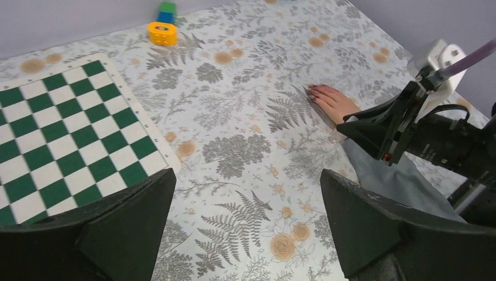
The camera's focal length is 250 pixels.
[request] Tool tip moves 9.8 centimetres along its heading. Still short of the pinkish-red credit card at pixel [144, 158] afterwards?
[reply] Not visible
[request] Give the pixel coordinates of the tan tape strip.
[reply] Not visible
